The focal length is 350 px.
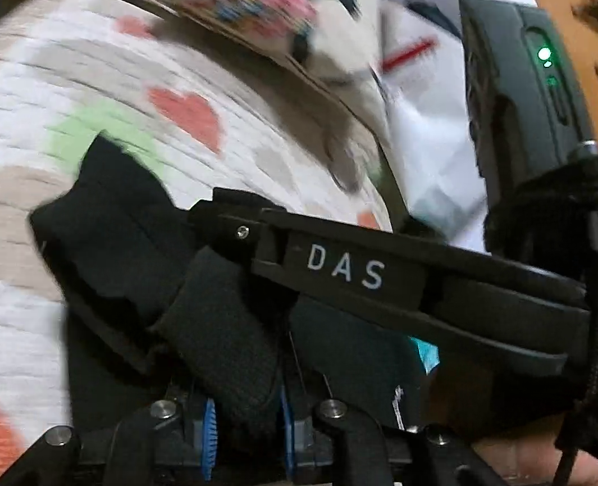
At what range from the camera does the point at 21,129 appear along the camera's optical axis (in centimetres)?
15.9

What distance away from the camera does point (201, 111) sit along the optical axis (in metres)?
0.33

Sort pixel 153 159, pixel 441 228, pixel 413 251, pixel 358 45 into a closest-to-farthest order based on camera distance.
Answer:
pixel 413 251 < pixel 153 159 < pixel 358 45 < pixel 441 228

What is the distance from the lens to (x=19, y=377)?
11.1 cm

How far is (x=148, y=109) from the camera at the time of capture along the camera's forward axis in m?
0.27

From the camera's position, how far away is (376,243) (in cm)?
7.1

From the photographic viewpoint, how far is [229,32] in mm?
341

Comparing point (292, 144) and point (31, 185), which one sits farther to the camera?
point (292, 144)

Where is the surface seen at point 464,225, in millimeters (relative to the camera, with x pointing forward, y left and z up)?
(702, -368, 40)

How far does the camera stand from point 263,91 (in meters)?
0.43

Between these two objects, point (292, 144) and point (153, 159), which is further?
point (292, 144)

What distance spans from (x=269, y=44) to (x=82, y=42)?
216 millimetres

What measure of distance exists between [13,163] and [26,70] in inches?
3.83

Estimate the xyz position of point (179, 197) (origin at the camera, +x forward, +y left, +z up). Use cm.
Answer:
(25.7, 9.2, 3.6)

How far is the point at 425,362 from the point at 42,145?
480 millimetres

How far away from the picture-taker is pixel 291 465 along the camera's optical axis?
6.3 centimetres

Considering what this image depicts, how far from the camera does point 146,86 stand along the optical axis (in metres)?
0.28

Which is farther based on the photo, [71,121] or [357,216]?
[357,216]

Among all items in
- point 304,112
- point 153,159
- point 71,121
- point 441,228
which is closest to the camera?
point 71,121

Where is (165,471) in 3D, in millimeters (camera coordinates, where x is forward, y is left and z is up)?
(58, 27, -49)

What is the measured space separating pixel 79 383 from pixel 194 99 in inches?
11.71

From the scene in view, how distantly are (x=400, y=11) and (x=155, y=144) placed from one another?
1.935ft

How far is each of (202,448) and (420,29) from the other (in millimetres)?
715
